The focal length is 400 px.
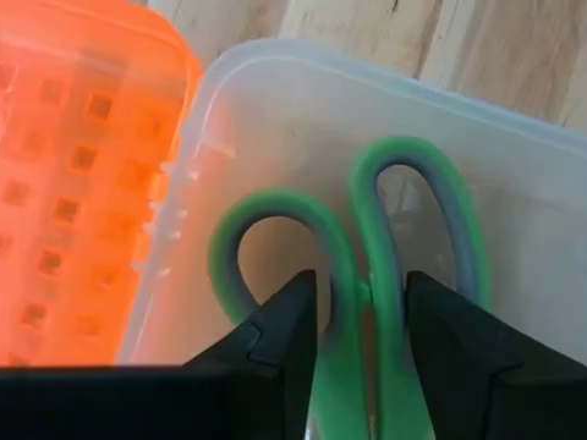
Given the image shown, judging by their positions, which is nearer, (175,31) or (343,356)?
(343,356)

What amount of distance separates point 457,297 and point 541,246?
1.85 inches

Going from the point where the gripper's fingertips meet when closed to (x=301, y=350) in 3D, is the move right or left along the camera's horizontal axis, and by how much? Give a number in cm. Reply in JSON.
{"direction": "left", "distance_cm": 1.9}

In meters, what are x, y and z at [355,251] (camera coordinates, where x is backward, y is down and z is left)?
(-0.106, 0.008, -0.017)

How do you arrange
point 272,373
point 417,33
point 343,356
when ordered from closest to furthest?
point 272,373 → point 343,356 → point 417,33

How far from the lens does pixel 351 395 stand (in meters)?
0.10

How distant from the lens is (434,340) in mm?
82

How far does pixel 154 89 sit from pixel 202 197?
39mm

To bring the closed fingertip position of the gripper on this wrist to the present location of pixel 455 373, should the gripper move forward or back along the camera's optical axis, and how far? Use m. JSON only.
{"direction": "back", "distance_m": 0.036}

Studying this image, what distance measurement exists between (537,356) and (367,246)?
0.05 meters

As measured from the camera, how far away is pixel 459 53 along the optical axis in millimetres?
116

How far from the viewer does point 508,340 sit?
64 millimetres

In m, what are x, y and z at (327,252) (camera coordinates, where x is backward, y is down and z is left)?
(-0.099, 0.008, -0.009)

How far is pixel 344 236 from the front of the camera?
0.324ft

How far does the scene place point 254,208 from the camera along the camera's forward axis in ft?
0.33

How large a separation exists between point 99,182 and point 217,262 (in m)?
0.05

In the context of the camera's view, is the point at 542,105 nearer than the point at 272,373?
No

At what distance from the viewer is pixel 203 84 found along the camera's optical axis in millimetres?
119

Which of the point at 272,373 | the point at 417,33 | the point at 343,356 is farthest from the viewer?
the point at 417,33

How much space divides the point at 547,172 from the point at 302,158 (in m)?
0.07

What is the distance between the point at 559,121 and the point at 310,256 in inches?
3.32

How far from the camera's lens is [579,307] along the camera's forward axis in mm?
108

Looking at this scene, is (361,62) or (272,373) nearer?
(272,373)

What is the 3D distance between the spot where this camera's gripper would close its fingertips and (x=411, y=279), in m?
0.01

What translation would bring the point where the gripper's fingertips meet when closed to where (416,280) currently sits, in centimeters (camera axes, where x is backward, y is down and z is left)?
(1.1, -0.5, -1.0)

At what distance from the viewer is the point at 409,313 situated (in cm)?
9.9

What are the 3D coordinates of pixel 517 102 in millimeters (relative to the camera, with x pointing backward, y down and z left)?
(-113, -36, -67)
